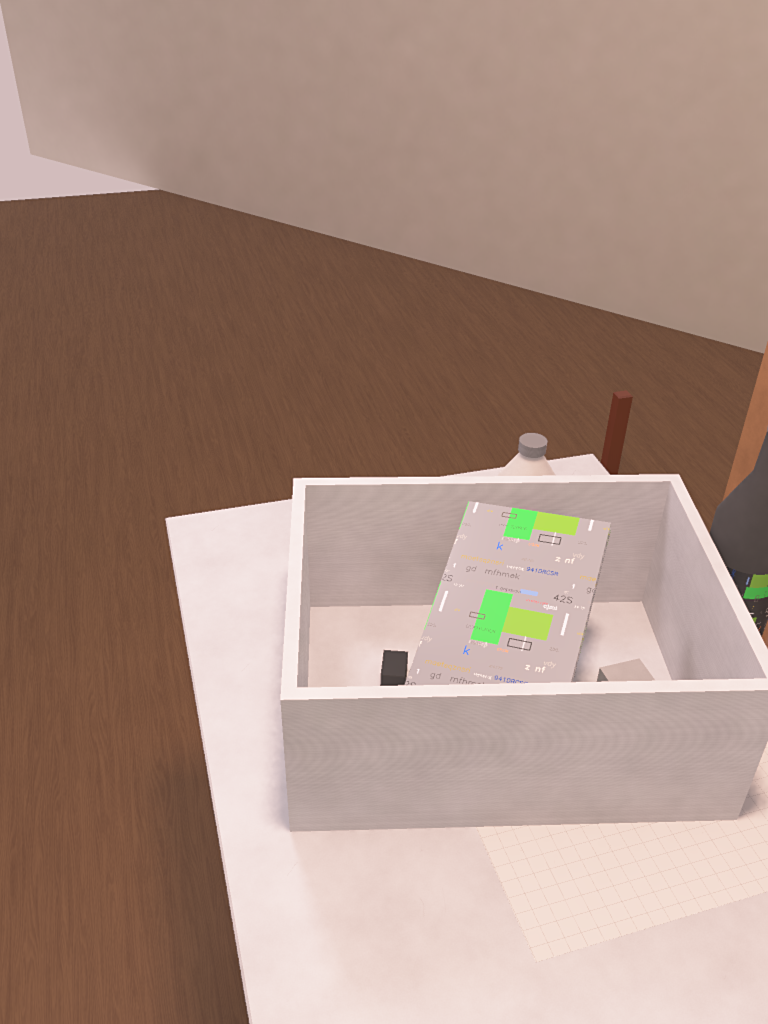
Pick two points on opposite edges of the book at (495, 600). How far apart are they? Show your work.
Real size ~ 14.2 cm
Endpoints: (439, 587), (586, 623)
Size in pixels = sqrt((586 - 439)**2 + (623 - 587)**2) = 151 px
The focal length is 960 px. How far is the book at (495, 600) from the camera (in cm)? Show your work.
Depth = focal length * real size / size in pixels = 960 * 14.2 / 151 = 90.3 cm
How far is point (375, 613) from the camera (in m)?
1.06
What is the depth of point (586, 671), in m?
1.00
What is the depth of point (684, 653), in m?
0.95
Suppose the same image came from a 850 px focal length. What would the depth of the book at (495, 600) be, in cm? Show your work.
Depth = focal length * real size / size in pixels = 850 * 14.2 / 151 = 79.9 cm
